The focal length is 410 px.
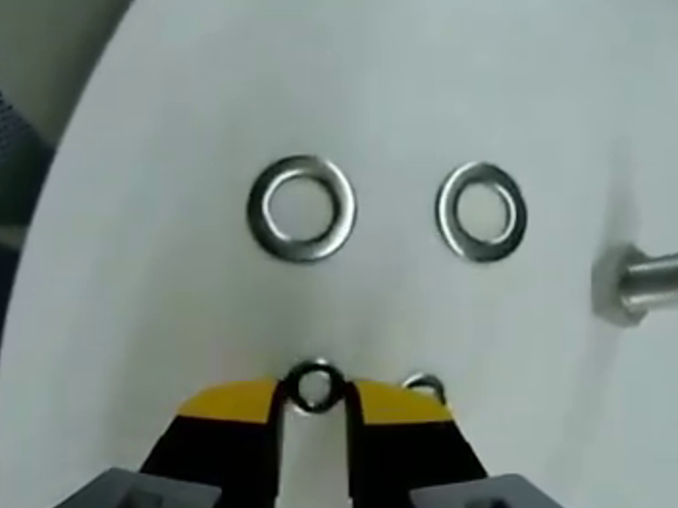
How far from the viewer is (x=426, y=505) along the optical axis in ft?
0.208

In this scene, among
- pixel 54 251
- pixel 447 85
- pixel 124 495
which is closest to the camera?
pixel 124 495

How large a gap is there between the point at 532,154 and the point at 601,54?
0.083 meters

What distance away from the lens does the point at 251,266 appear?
0.131 meters

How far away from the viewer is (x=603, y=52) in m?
0.157

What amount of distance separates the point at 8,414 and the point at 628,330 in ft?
0.852

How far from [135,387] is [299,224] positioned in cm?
8.1

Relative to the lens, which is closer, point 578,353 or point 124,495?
point 124,495

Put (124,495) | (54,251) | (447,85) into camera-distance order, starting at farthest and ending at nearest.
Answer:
(447,85), (54,251), (124,495)

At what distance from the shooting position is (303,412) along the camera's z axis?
0.128m

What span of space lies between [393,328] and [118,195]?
0.107 metres

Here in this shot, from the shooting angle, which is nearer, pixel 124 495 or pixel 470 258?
pixel 124 495

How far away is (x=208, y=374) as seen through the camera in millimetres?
127

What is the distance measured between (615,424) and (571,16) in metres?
0.195

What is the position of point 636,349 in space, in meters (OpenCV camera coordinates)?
(0.133, 0.047, 0.142)

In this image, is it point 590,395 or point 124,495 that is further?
point 590,395

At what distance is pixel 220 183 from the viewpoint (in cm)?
13.3

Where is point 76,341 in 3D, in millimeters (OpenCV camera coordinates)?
(-93, 35, 122)

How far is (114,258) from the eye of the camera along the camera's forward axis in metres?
0.127

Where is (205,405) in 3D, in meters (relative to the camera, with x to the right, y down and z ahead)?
(-0.032, 0.038, 0.092)

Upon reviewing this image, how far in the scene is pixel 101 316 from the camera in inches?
4.90

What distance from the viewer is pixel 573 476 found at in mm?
134

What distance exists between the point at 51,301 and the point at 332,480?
11.9 cm
